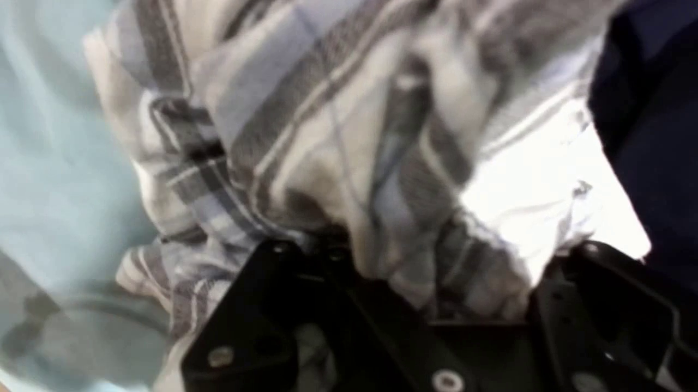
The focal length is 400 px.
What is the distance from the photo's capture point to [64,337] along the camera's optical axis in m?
0.220

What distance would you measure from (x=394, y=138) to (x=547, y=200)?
42mm

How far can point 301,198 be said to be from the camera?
10.8 cm

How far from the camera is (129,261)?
195mm

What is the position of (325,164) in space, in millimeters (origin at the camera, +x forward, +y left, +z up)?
(101, 7, 8)

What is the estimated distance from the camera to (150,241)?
20.0 cm

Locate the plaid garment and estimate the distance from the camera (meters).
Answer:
(305,125), 0.103 meters

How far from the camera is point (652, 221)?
0.163 metres

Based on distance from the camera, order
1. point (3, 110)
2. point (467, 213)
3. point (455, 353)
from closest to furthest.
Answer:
point (455, 353) → point (467, 213) → point (3, 110)

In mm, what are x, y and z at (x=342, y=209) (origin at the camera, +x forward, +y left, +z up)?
(104, 2, -3)

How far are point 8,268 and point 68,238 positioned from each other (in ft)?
0.118

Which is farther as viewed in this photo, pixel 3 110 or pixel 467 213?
pixel 3 110

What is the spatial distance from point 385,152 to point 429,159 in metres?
0.011

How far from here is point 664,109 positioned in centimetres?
14.9

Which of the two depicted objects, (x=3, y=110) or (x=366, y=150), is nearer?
(x=366, y=150)

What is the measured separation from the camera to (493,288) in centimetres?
10.3

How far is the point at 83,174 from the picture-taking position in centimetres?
18.5

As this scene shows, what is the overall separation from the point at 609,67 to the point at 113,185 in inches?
8.67
